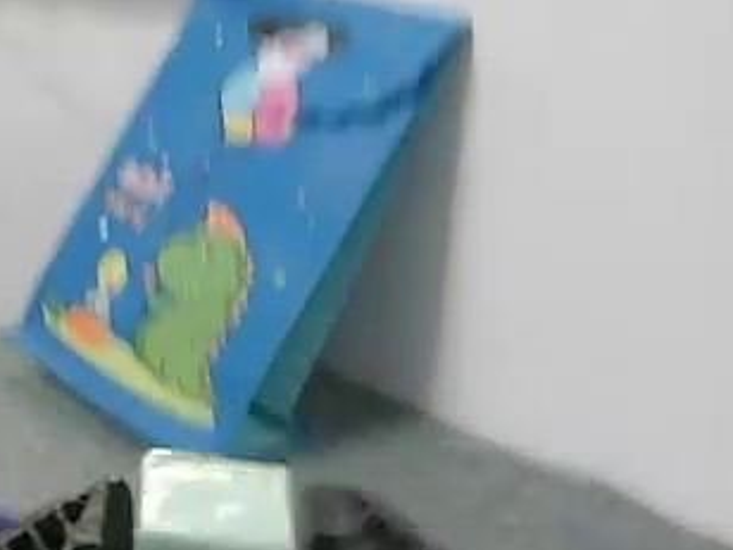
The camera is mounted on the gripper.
* **the surface at column 577, row 229 depth value:** 49 cm
* **depth of the surface at column 534, row 501:** 51 cm
* **the surface at column 153, row 25 distance to camera:** 63 cm
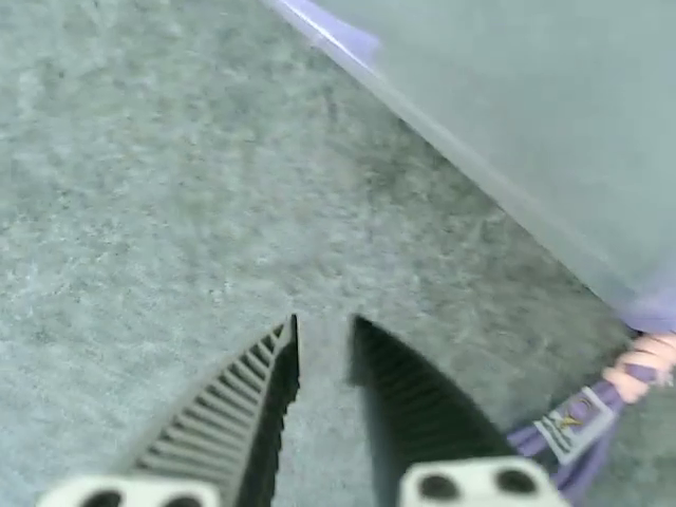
* **the pouch at column 508, row 116 depth value:** 18 cm
* **depth of the surface at column 521, row 69:** 18 cm
* **the surface at column 187, row 415 distance to camera:** 9 cm
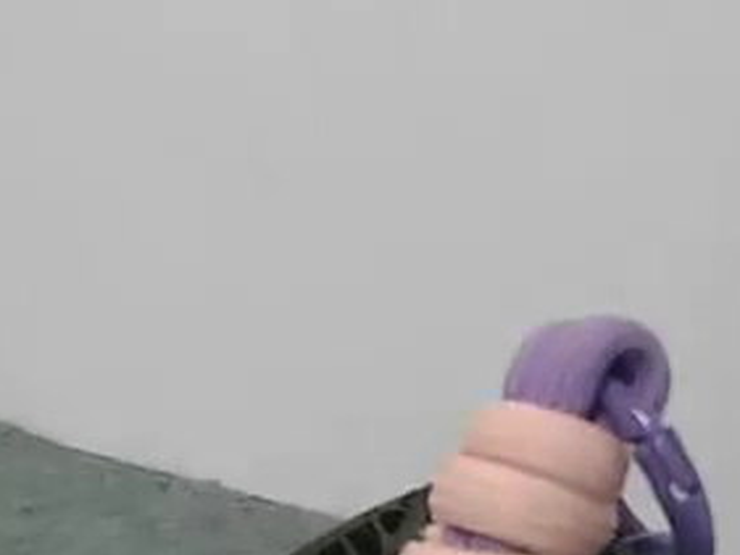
* **the surface at column 214, row 340 depth value:** 55 cm
* **depth of the surface at column 583, row 532:** 11 cm
* **the surface at column 156, row 274 distance to camera:** 54 cm
